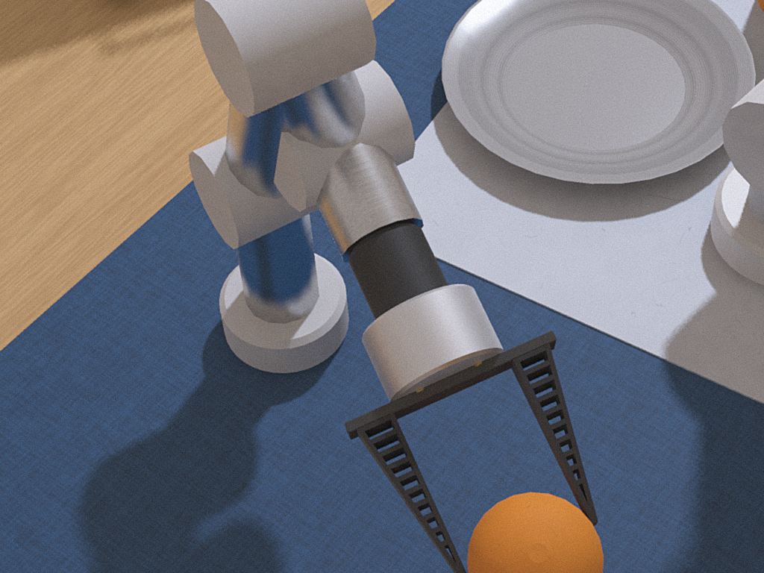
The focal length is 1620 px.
> What is the true 3D distance from the plate at (597, 83) to pixel (734, 193)? Answer in cm.
roughly 16.5 centimetres
> Can you tell how far the plate at (597, 83) is from the camera? Answer in cm.
122.3 centimetres or so.
> Check which of pixel (301, 92) and pixel (204, 487) is farther from the camera.
That's pixel (204, 487).
> Need depth of pixel (459, 571) from the camera. Answer in cm.
It's about 83.3 centimetres away.
> Check whether the distance from the camera to pixel (734, 193) is below 200 centimetres. Answer yes or no.
yes
> What's the camera's distance to pixel (314, 224)? Answer in cm.
That's 115.6 centimetres.
> Range to pixel (335, 453)? Answer in cm.
Pixel (335, 453) sits about 103.7 centimetres away.
